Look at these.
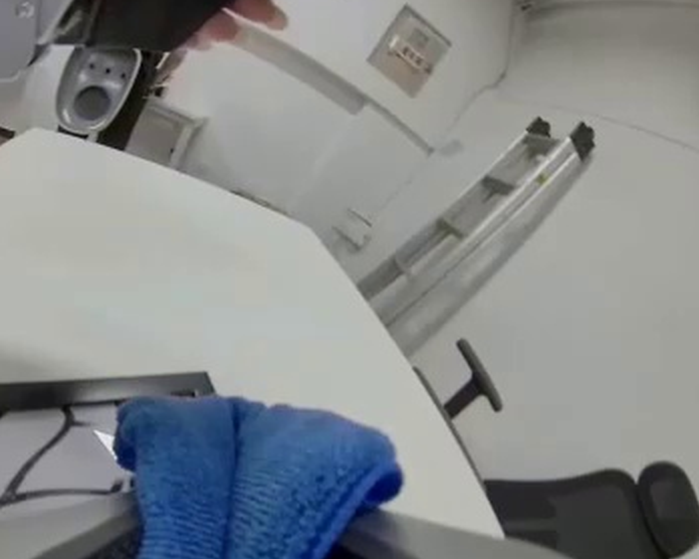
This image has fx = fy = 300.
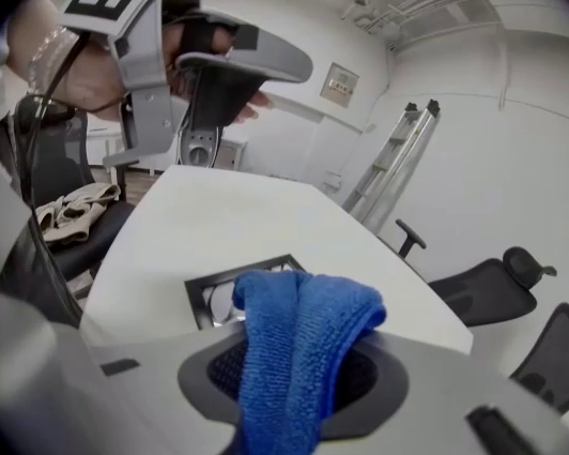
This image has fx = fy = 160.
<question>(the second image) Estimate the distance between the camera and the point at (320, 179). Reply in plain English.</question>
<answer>The distance between the camera and the point at (320, 179) comes out to 272.8 cm.</answer>
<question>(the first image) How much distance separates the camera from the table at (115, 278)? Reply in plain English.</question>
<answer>The range from the camera to the table at (115, 278) is 19.8 cm.</answer>
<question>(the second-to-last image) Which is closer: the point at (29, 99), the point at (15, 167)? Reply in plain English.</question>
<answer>Out of the point at (29, 99) and the point at (15, 167), closest to the camera is the point at (15, 167).</answer>
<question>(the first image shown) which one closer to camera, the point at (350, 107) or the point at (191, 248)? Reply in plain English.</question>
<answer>In the depth comparison of the point at (350, 107) and the point at (191, 248), the closer one is the point at (191, 248).</answer>
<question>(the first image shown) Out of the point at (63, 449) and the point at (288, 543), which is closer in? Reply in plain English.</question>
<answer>Between the point at (288, 543) and the point at (63, 449), the nearer to the camera turns out to be the point at (288, 543).</answer>
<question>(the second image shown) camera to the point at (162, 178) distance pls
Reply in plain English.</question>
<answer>The z-distance from the camera to the point at (162, 178) is 40.2 cm.</answer>
